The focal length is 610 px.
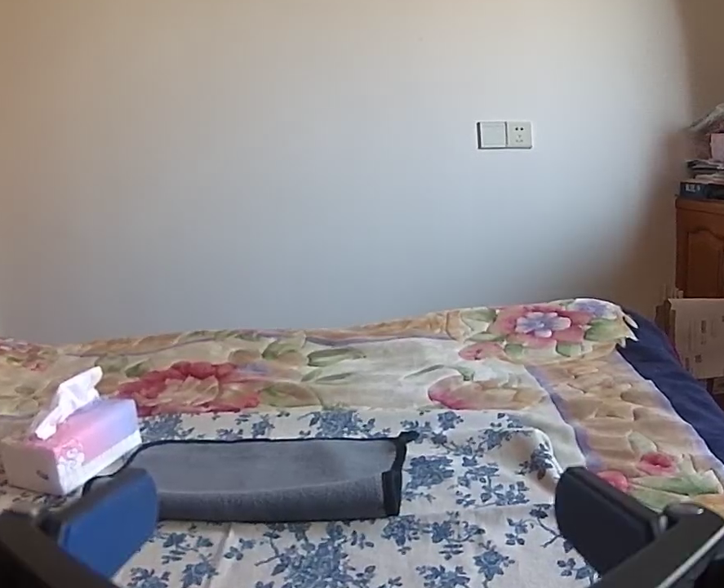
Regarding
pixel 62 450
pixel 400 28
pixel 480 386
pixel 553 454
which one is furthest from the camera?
pixel 400 28

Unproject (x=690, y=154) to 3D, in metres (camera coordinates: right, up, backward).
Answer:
(1.091, 0.479, -1.772)

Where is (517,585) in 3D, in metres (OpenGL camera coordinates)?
(0.111, -0.205, -0.383)

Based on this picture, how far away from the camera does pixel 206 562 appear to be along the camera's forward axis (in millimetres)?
432

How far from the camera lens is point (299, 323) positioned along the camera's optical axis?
1.957 m

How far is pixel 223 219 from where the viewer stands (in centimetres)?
190.9

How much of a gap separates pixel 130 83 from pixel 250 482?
1691 mm

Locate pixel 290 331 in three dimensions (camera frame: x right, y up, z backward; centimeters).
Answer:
(-13.8, -7.3, -116.1)

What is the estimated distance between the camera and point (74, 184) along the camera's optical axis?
6.249ft

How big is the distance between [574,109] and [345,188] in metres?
0.775

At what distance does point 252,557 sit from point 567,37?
71.68 inches

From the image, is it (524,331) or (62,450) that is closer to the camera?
(62,450)

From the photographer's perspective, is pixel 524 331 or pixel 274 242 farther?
pixel 274 242

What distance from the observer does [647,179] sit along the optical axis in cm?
180.2

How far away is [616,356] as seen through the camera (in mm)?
941

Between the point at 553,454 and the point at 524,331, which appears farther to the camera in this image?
the point at 524,331

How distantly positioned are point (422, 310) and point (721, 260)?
3.112ft

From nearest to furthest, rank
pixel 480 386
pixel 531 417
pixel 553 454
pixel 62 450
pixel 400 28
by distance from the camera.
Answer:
1. pixel 62 450
2. pixel 553 454
3. pixel 531 417
4. pixel 480 386
5. pixel 400 28

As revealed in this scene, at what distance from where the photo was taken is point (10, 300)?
6.568 feet

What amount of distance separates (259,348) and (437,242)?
3.044 ft

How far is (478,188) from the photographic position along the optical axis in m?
1.848

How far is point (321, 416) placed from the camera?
72.8 cm

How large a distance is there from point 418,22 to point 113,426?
5.175 feet
